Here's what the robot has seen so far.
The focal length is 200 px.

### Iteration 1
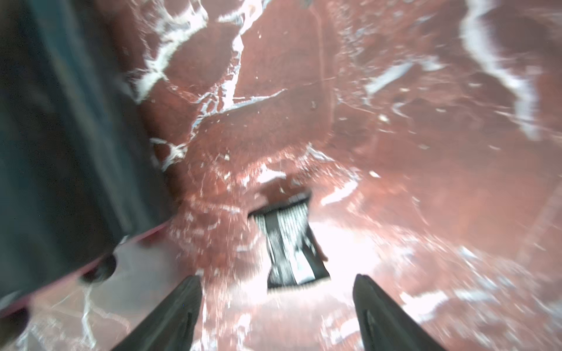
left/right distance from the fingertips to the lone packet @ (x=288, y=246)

Right by 0.8 centimeters.


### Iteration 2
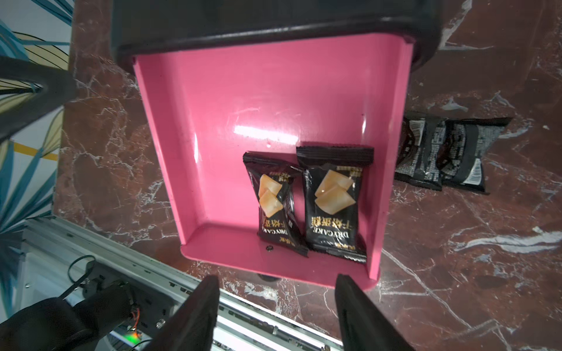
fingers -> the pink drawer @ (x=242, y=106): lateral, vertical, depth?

Left by 2.8 centimeters, then up by 6.2 centimeters, then forward by 10.3 centimeters.

